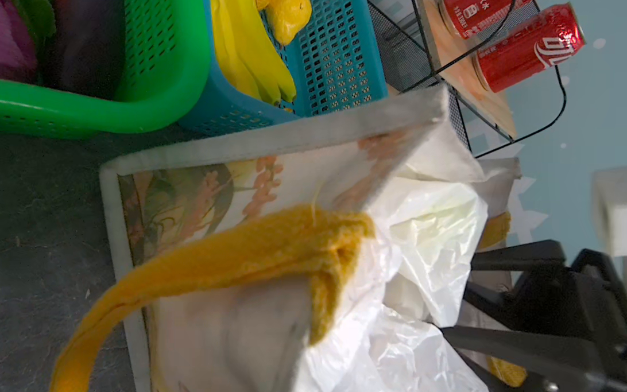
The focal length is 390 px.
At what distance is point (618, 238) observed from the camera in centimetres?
18.3

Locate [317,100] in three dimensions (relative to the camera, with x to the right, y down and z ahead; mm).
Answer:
(2, -115, 503)

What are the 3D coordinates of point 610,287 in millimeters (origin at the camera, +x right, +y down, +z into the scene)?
(166, 49, 236)

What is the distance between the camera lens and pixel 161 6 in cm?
26.1

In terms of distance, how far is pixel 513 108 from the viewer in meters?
0.74

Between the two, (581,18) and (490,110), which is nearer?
(490,110)

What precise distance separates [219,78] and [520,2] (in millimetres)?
392

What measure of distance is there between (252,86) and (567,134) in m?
0.57

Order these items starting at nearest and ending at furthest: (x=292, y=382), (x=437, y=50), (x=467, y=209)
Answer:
(x=292, y=382), (x=467, y=209), (x=437, y=50)

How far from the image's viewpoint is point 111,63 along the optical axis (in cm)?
25.0

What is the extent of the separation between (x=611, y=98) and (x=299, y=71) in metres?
0.50

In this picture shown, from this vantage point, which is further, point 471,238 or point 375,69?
point 375,69

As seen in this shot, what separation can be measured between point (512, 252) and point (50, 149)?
1.049ft

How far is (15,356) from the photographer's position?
0.21 m

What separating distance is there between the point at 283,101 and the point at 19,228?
0.986ft

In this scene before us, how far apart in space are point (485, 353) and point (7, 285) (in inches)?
10.95

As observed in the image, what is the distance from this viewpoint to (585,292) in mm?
231

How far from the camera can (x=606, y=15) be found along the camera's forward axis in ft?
2.19

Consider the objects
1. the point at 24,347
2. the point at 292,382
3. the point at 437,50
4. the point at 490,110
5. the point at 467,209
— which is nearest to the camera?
the point at 292,382

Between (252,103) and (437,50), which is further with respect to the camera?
(437,50)

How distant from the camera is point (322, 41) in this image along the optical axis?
20.24 inches

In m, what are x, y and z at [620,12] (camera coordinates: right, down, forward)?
(0.470, -0.265, 0.657)

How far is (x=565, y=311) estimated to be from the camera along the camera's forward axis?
23.8cm
